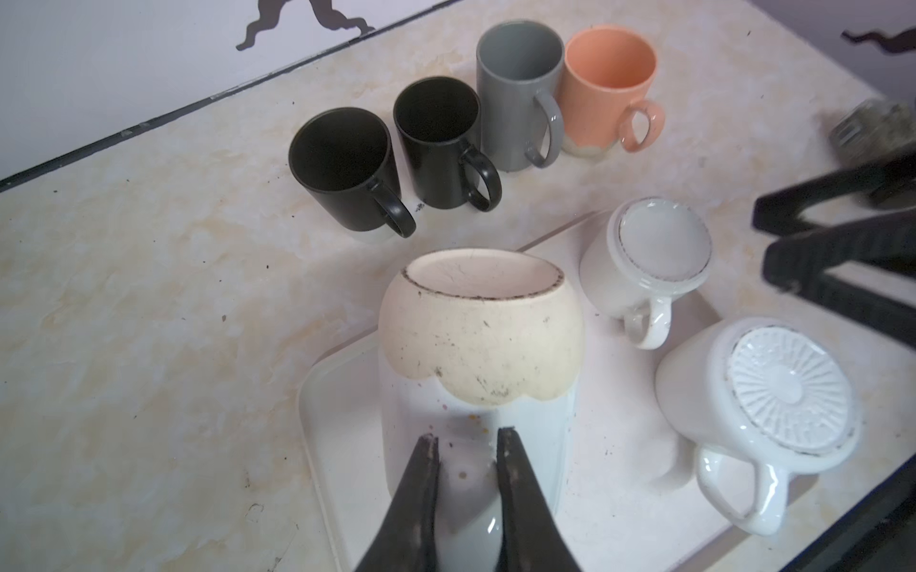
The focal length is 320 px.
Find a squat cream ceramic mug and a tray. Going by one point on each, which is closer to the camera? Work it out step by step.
Squat cream ceramic mug: pixel (755, 394), depth ≈ 20.3 cm
Tray: pixel (631, 501), depth ≈ 25.9 cm
Depths: 20.3 < 25.9
Answer: squat cream ceramic mug
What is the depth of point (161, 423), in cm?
29.8
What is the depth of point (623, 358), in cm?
29.8
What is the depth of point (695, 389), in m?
0.23
